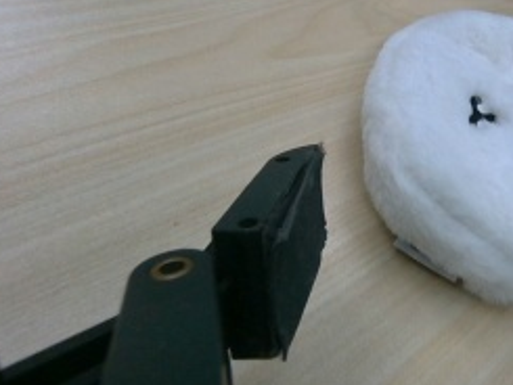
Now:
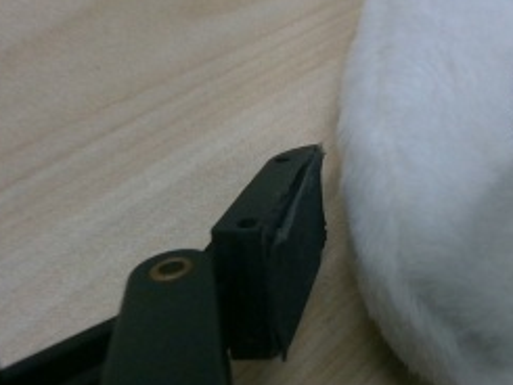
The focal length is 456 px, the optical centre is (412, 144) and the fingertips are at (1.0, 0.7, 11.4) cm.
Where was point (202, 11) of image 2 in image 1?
[279, 55]
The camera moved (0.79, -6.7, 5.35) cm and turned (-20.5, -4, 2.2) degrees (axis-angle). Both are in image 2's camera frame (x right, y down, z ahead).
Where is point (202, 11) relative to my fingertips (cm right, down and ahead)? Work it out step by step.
Same point in image 1: (279, 55)
Lens distortion: small
Without the rotation = (279, 55) rotated by (20.5, 4, -2.2) degrees = (289, -126)
Parallax in y = -126 - 11 = -137 px
Pixels from centre = -126 - 144 = -270 px
Depth = (focal length * move down - pixels from centre * move ahead) / parallax = (456 * (-6.7) - (-270) * 5.35) / (-137) = (-3055.2 - (-1444.5)) / (-137) = -1610.7 / (-137) = 11.8 cm
Right of the camera = (x - centre x) * depth / focal length = (202 - 412) * 11.8 / 456 = -5.4 cm
Down from the camera = (y - centre y) * depth / focal length = (11 - 144) * 11.8 / 456 = -3.4 cm
Offset = (right, down, depth) - fingertips = (-5.4, -3.4, 11.8) - (1.0, 0.7, 11.4) = (-6.4, -4.1, 0.4) cm
Would closing now pinch that exact spot? no
